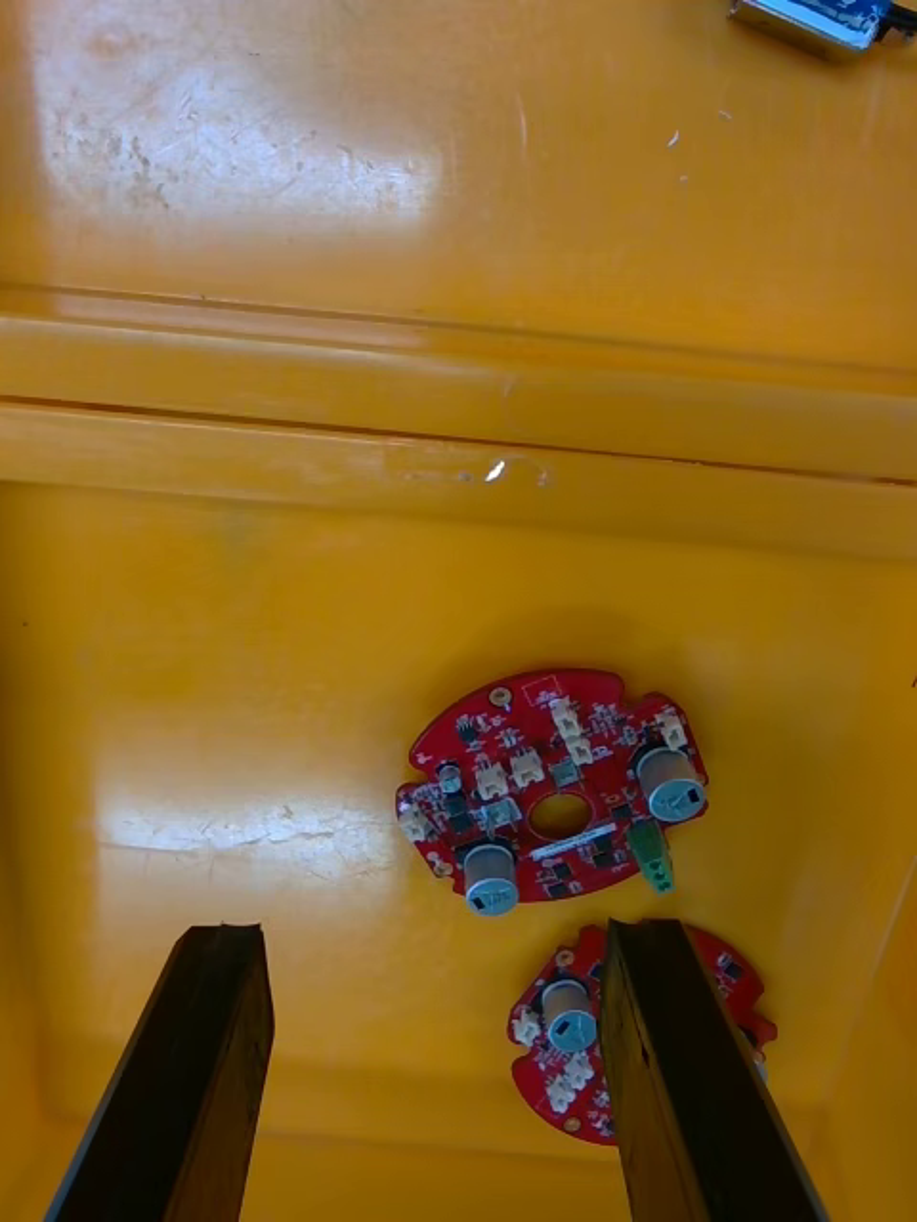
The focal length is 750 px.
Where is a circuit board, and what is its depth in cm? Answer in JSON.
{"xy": [488, 766], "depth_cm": 22.3}
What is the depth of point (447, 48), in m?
0.17
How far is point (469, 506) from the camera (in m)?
0.14
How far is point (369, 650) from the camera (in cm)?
22.4
